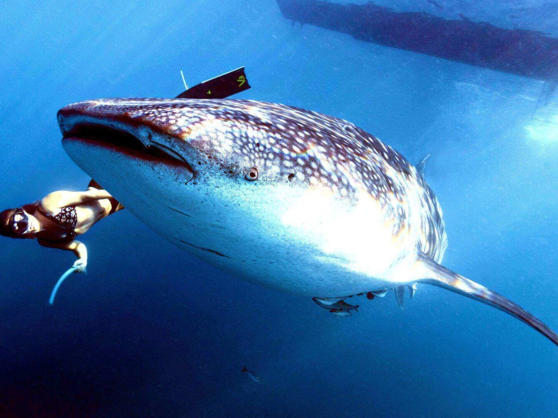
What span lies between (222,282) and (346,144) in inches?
287

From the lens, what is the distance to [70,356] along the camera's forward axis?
777 cm

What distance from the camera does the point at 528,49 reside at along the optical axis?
43.4 ft

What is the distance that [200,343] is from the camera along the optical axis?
8079mm

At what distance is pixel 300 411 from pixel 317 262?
7.85 m

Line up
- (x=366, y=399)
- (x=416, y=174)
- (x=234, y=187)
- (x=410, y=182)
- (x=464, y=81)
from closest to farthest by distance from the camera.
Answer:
(x=234, y=187), (x=410, y=182), (x=416, y=174), (x=366, y=399), (x=464, y=81)

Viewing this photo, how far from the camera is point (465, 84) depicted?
69.8 feet

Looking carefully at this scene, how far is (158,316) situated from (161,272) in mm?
1097

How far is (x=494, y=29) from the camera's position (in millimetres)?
13582

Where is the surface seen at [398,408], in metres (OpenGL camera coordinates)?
(3.41, -5.67, -9.41)

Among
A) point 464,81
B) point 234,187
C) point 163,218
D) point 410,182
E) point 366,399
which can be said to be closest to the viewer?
point 234,187

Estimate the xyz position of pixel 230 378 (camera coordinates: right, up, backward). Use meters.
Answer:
(-1.14, -3.98, -7.87)

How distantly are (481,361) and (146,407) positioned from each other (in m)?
16.5

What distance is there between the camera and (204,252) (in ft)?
6.01

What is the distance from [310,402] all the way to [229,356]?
7.82 feet

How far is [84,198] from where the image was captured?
3920mm

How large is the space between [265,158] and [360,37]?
19011mm

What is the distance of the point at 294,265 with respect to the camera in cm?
182

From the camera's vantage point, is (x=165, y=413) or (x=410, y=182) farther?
(x=165, y=413)

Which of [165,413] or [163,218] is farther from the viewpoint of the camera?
[165,413]

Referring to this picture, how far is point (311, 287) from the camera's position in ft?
7.34

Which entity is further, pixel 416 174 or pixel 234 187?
pixel 416 174

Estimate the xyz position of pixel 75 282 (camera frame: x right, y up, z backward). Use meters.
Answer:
(-5.13, -1.83, -8.52)
